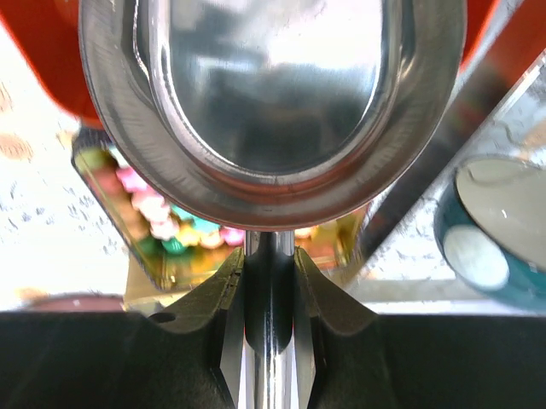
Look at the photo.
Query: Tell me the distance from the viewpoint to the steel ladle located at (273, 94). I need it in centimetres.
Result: 11.1 cm
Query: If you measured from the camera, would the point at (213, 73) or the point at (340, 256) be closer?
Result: The point at (213, 73)
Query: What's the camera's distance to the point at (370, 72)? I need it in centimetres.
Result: 10.9 cm
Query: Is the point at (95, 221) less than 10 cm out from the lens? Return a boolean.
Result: False
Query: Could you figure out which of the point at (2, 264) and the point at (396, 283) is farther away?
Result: The point at (396, 283)
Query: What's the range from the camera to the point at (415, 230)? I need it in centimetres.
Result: 37.7 cm
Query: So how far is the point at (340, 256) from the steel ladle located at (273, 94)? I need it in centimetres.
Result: 21.9 cm
